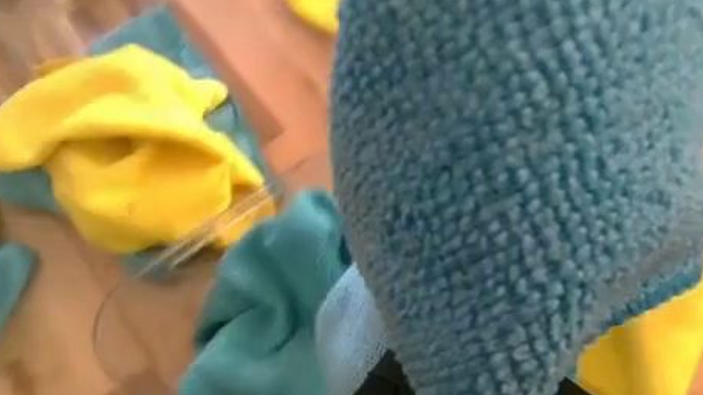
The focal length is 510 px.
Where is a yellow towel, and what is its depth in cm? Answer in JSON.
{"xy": [102, 123], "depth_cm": 32.9}
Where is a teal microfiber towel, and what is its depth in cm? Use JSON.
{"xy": [527, 75], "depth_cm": 6.1}
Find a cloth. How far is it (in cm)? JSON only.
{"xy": [251, 383], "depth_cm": 26.6}
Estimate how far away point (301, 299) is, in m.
0.287
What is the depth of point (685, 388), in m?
0.307
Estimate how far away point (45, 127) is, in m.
0.343
